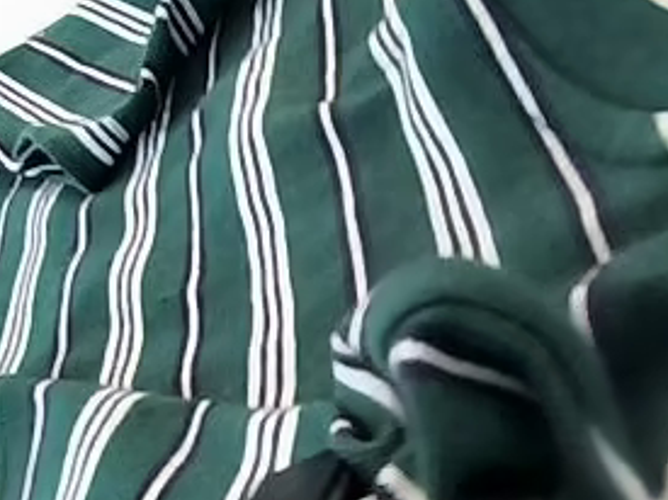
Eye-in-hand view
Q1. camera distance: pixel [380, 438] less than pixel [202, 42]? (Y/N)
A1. Y

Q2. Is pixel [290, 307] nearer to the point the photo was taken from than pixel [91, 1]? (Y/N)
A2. Y

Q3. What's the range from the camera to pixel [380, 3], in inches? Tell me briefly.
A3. Maybe 8.4 inches.

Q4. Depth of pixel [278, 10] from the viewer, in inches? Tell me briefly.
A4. 9.6 inches.

